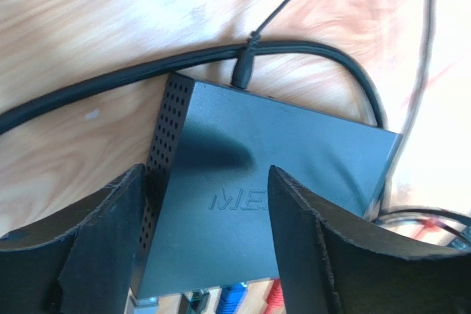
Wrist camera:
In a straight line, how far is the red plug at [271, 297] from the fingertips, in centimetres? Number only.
17.3
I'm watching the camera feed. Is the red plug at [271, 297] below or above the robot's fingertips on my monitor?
below
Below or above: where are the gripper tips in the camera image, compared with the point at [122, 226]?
above
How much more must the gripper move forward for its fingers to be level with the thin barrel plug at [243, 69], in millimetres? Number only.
45
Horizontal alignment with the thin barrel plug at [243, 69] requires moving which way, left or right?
right
